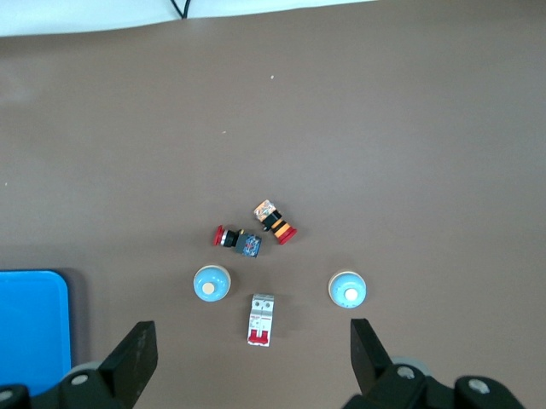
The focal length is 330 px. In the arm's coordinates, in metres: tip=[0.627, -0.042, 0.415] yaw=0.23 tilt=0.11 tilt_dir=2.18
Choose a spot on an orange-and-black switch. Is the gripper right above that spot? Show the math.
Orange-and-black switch: at (273, 221)
Going straight down, the gripper lands at: (276, 236)
Gap right in the picture: about -0.005 m
Gap up in the picture: about 0.029 m
Picture right, in the arm's axes = (cos(yaw), sin(yaw)) = (cos(0.23), sin(0.23)) = (0.974, 0.228)
Picture up, in the arm's axes = (-sin(yaw), cos(yaw)) = (-0.228, 0.974)
Move = gap right * picture right + gap up * picture up = -0.005 * (0.974, 0.228) + 0.029 * (-0.228, 0.974) = (-0.011, 0.027) m
Target = tip + move = (0.627, -0.042) + (-0.011, 0.027) = (0.616, -0.015) m
Length of the move = sqrt((-0.011)^2 + 0.027^2) = 0.029 m
Lined up (within 0.02 m)? 0.029 >= 0.02, so no
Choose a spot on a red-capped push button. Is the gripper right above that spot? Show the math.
Red-capped push button: at (235, 240)
Going straight down, the gripper lands at: (276, 236)
Gap right in the picture: about -0.069 m
Gap up in the picture: about -0.003 m
Picture right, in the arm's axes = (cos(yaw), sin(yaw)) = (cos(0.23), sin(0.23)) = (0.974, 0.228)
Picture up, in the arm's axes = (-sin(yaw), cos(yaw)) = (-0.228, 0.974)
Move = gap right * picture right + gap up * picture up = -0.069 * (0.974, 0.228) + (-0.003) * (-0.228, 0.974) = (-0.067, -0.019) m
Target = tip + move = (0.627, -0.042) + (-0.067, -0.019) = (0.560, -0.061) m
Length of the move = sqrt((-0.067)^2 + (-0.019)^2) = 0.070 m
Lined up (within 0.02 m)? 0.070 >= 0.02, so no
